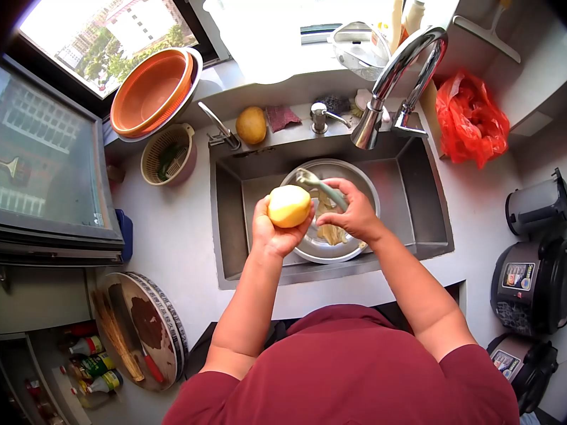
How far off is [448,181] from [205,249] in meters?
0.740

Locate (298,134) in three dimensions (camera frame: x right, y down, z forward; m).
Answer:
(0.042, -0.228, 0.609)

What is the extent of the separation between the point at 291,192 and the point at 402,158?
0.547 metres

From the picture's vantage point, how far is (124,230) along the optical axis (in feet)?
1.913

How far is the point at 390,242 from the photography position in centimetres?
33.2

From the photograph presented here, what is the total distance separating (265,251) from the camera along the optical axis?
13.93 inches

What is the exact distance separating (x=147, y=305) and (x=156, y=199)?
33.8 centimetres

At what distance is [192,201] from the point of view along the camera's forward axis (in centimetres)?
62.0

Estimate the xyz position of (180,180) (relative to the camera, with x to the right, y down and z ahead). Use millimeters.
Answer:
(-322, -101, 623)

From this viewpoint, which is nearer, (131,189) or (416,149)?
(416,149)

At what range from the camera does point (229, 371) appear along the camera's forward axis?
24.6cm

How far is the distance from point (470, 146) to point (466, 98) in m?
0.207

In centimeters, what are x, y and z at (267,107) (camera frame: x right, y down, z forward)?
(-4.8, -31.0, 59.3)

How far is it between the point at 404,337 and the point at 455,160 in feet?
1.516

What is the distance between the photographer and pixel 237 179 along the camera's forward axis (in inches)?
30.90

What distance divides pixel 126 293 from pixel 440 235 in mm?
967

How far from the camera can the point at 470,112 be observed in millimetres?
383

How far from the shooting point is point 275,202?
39.3cm

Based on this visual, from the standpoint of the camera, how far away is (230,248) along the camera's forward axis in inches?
24.49
